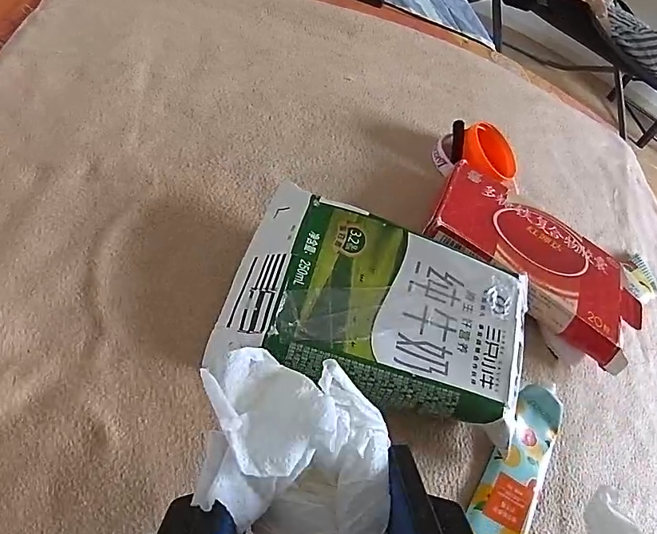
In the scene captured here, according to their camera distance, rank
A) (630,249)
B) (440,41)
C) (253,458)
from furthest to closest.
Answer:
(440,41) → (630,249) → (253,458)

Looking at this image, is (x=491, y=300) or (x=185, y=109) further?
(x=185, y=109)

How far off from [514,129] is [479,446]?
0.307 m

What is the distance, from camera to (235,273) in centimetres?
22.5

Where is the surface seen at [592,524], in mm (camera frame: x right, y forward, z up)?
(111, 161, -102)

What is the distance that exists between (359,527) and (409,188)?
240 millimetres

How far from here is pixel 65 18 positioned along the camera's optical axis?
0.304m

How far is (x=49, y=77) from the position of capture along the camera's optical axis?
26.2cm

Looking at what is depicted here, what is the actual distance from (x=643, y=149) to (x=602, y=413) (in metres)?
1.738

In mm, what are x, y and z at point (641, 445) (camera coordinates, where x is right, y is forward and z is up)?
(208, 261, -109)

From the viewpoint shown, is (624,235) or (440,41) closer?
(624,235)

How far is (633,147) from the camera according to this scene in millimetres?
1513

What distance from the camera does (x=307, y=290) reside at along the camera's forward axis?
19.9cm

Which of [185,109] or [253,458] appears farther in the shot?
[185,109]

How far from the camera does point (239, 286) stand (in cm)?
20.8

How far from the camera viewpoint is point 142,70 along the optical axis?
0.290 metres

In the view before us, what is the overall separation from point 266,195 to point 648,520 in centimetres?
30.8

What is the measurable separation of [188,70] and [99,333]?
199 mm

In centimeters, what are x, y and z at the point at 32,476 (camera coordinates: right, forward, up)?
(-10.9, 14.4, -7.3)

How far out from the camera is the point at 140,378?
0.593ft

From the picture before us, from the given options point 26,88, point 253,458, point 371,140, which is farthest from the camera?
point 371,140

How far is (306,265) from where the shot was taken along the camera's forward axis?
0.669 feet

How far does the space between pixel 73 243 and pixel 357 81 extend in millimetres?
248
